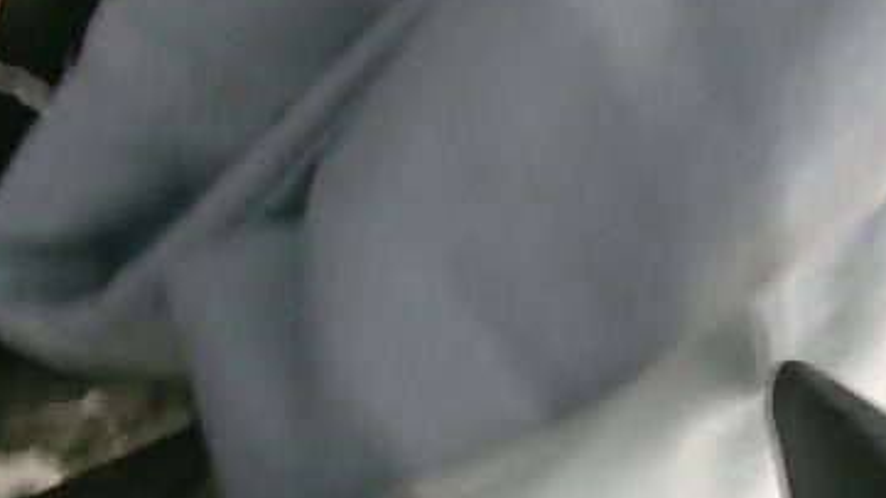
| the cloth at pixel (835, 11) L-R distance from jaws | Right: 1 in |
